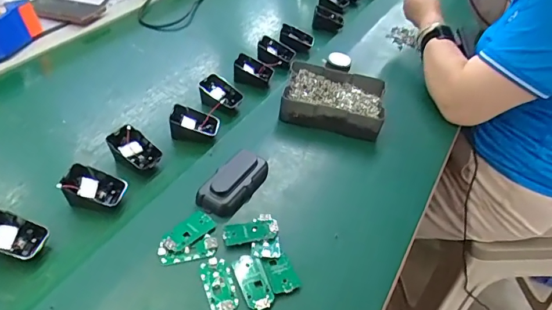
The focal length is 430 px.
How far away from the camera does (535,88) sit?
0.651m

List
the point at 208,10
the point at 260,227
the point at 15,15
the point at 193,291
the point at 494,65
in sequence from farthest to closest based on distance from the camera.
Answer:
the point at 208,10 > the point at 15,15 > the point at 494,65 > the point at 260,227 > the point at 193,291

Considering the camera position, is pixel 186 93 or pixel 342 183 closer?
pixel 342 183

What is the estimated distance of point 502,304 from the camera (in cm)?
120.9

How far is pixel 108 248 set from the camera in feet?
1.574

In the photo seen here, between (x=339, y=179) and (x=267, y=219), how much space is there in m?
0.153

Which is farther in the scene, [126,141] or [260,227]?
[126,141]

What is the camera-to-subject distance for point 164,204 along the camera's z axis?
21.26 inches

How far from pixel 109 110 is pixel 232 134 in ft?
0.676

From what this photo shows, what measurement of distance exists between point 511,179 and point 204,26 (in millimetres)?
1084

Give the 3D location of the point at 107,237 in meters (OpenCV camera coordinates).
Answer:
(-0.195, 0.095, 0.493)

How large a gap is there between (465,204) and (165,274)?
60.0 centimetres

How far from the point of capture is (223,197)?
0.522m

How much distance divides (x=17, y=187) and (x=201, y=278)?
0.272m

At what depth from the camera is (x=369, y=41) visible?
3.007ft

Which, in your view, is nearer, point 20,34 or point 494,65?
point 494,65

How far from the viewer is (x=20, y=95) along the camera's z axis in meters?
0.744

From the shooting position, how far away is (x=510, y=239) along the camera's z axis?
836mm

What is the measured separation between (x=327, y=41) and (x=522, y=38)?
0.436 meters

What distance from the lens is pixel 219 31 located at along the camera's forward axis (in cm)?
147.8

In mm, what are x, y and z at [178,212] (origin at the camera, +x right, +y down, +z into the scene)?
(-123, 72, 537)

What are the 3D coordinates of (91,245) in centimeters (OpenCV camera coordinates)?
(-21.0, 10.3, 48.4)

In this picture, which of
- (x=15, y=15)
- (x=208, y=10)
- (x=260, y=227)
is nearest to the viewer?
(x=260, y=227)
